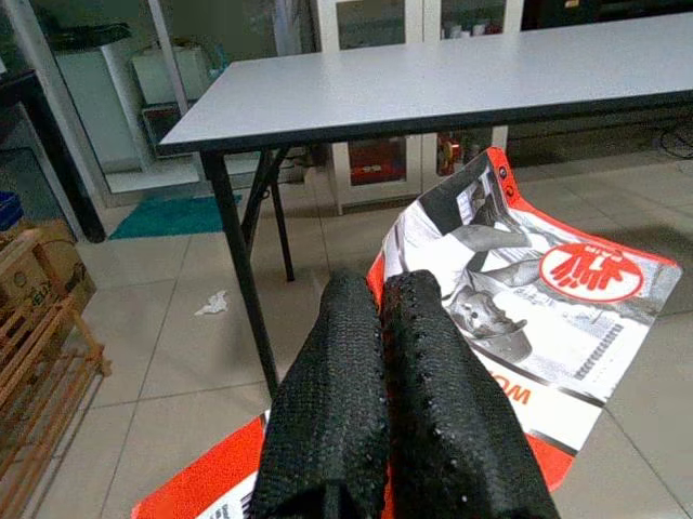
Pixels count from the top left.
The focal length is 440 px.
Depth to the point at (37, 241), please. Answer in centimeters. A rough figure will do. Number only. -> 96
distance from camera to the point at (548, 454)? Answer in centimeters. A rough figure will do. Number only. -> 9
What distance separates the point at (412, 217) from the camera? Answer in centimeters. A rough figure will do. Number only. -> 13
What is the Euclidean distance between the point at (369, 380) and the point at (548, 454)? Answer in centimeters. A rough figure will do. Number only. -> 6
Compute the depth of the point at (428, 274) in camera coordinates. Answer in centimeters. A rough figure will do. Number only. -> 9
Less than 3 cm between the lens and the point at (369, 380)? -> No
